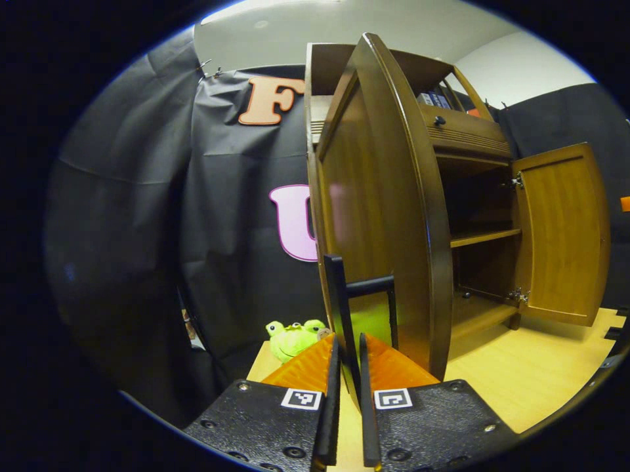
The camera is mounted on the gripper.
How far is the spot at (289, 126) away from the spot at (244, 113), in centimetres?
roughly 19.2 centimetres
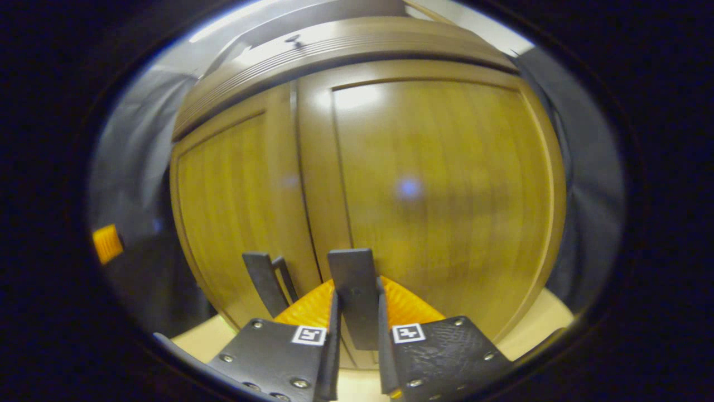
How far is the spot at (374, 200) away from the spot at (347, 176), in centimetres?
roughly 3.0 centimetres
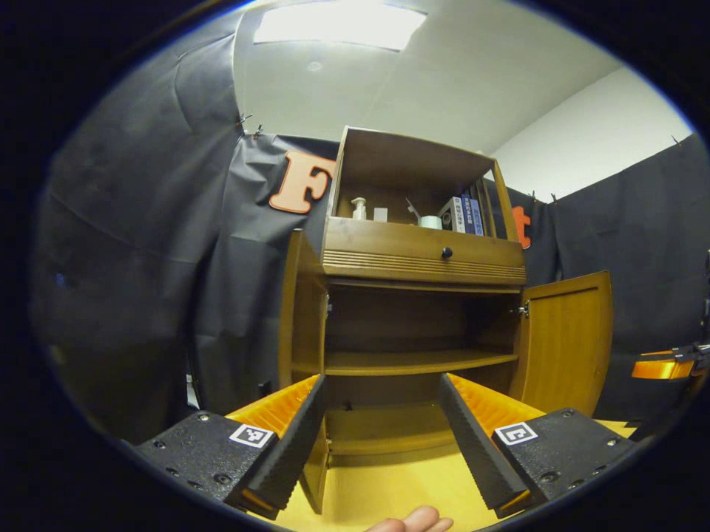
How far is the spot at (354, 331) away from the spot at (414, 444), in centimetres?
roughly 47.4 centimetres
